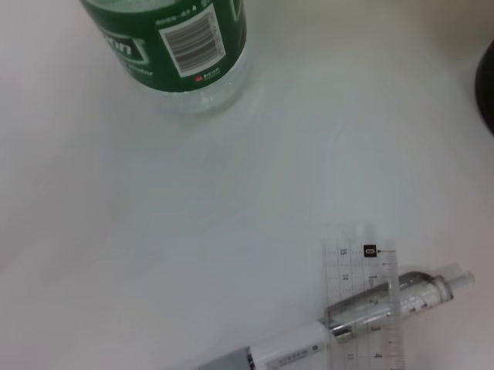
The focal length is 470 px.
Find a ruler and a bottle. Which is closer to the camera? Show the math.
Ruler: at (357, 265), depth ≈ 20.0 cm
Bottle: at (181, 46), depth ≈ 17.0 cm
Depths: 17.0 < 20.0
Answer: bottle
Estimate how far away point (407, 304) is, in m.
0.19
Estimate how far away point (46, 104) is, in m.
0.24
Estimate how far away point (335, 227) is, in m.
0.21
